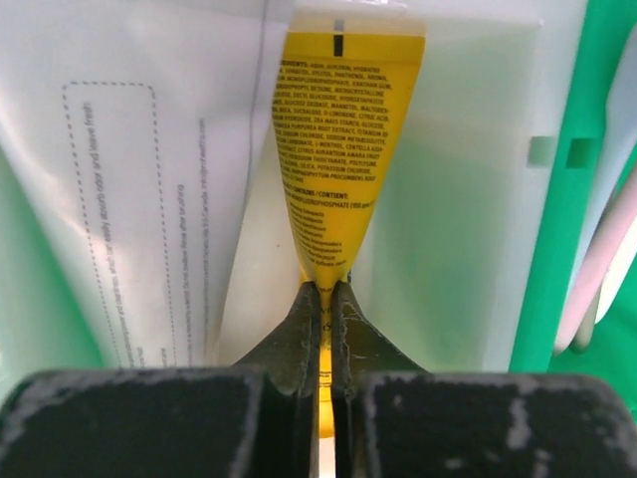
From the camera, how far is point (x=419, y=301)?
(A) 0.141 m
(B) 0.080 m
(C) 0.247 m
(D) 0.046 m
(A) 0.141 m

From the camera, how far is point (x=627, y=137)?
(A) 0.057 m
(B) 0.143 m
(C) 0.227 m
(D) 0.091 m
(D) 0.091 m

From the camera, how far is point (x=84, y=43)?
(A) 0.157 m
(B) 0.100 m
(C) 0.041 m
(D) 0.064 m
(D) 0.064 m

From the camera, how far is point (x=107, y=177)?
(A) 0.335 m
(B) 0.036 m
(C) 0.075 m
(D) 0.159 m
(C) 0.075 m

From the camera, how far is point (x=542, y=148)?
(A) 0.043 m
(B) 0.063 m
(C) 0.093 m
(C) 0.093 m

